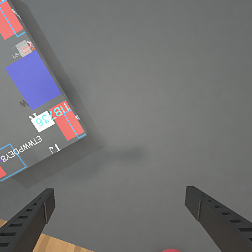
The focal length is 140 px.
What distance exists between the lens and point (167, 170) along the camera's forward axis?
229mm

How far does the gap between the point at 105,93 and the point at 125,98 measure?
0.093ft

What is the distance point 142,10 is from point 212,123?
183mm

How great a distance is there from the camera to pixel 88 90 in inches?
7.44

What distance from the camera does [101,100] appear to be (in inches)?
7.65

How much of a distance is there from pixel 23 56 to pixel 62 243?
0.666m

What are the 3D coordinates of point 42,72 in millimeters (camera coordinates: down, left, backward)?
(-65, 102, -162)

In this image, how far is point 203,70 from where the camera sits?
0.704 ft

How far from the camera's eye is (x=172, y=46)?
0.201 m

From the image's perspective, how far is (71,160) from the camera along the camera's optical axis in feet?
0.654

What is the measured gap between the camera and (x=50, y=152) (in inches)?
6.99

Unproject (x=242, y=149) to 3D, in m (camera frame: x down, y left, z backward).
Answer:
(0.037, -0.176, -0.246)

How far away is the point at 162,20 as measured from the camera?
19.4 cm

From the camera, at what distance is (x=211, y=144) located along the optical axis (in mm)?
235

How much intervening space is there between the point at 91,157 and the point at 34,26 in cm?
18.6

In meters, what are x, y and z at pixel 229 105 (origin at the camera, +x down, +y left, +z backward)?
(-0.029, -0.147, -0.230)

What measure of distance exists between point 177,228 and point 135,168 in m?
0.132
